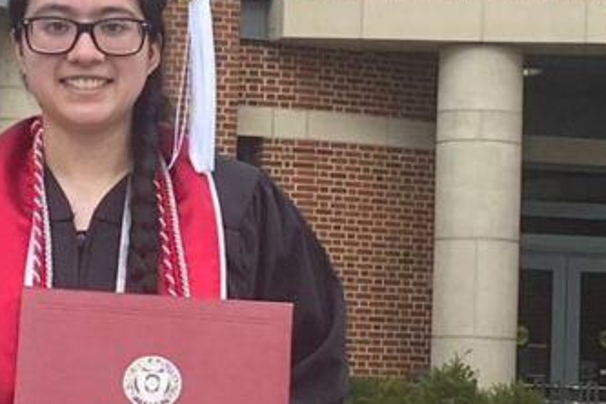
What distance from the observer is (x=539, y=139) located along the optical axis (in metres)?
25.5

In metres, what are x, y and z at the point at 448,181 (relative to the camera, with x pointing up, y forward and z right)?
(0.20, 22.91, 1.39)

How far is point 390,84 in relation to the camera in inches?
941

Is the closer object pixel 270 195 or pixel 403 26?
pixel 270 195

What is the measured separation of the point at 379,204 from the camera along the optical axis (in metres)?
23.8

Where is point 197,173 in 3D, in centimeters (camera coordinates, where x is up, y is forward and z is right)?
(5, 420, -19)

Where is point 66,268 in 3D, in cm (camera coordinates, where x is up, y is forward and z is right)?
(-11, 404, -40)

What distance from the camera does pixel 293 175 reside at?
23.2 m

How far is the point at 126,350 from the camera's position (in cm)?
386

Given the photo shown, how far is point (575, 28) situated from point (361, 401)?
15.1 ft

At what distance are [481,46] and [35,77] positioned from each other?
19045 mm

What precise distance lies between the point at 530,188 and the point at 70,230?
21764mm

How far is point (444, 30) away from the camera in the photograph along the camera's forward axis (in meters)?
22.8

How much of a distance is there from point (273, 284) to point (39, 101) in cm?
53

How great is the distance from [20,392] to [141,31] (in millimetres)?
666

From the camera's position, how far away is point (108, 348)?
3858 millimetres

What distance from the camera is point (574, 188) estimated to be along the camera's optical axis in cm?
2581

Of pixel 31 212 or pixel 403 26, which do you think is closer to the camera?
pixel 31 212

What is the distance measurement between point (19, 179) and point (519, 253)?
20684 millimetres

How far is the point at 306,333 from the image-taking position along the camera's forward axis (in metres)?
4.18

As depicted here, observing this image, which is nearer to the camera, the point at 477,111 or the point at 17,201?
the point at 17,201
